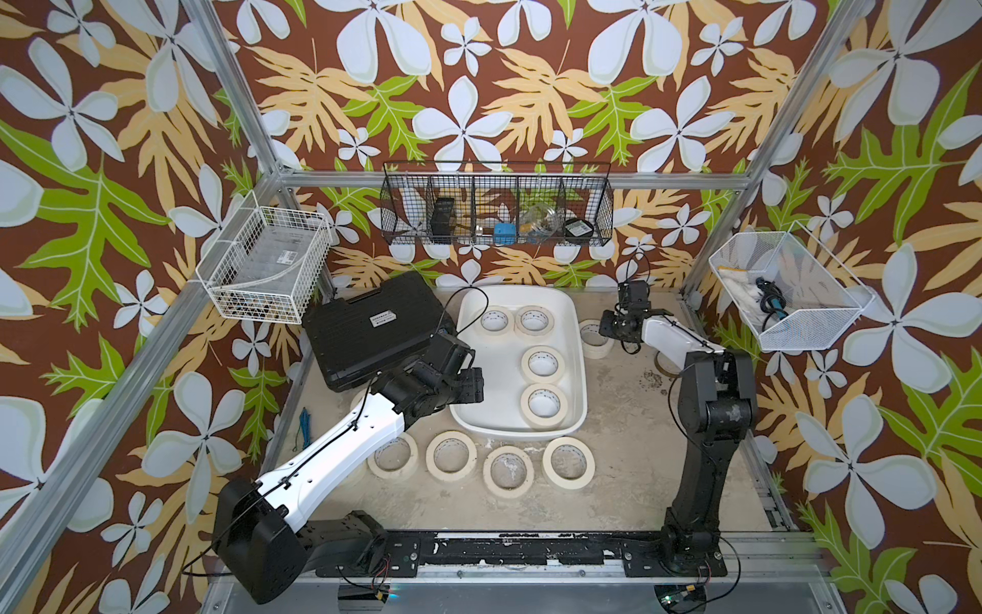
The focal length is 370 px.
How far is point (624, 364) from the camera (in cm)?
105.4
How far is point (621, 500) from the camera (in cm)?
82.7
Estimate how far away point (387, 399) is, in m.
0.523
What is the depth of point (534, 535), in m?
0.781
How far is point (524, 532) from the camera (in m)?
0.785
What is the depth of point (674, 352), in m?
0.663
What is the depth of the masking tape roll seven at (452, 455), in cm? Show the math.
Real size ≈ 11.2 cm
Endpoints: (430, 466), (474, 444)
Size in pixels = √((474 − 430)² + (466 − 444)²) = 49 px
Distance = focal length × real size ÷ size in pixels = 370 × 11.2 ÷ 49 = 84.6 cm
